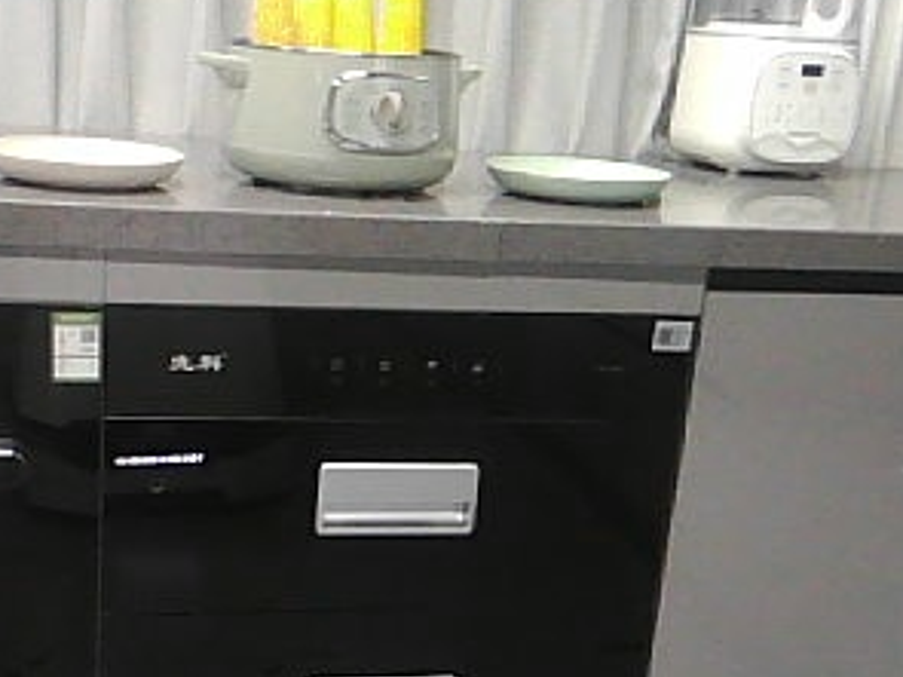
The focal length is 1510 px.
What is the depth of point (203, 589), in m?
1.500
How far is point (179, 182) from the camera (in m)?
1.511
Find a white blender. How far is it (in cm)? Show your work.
Location: (769, 53)
Opposite edges: (689, 11), (860, 26)
Size in pixels = √((860 - 689)² + (26 - 11)²) = 172 px
True size ≈ 22.2 cm
Depth = focal length × true size / size in pixels = 1510 × 22.2 / 172 = 194.9 cm
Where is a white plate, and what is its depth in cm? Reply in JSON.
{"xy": [105, 163], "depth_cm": 138.3}
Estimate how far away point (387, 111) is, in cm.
143.8
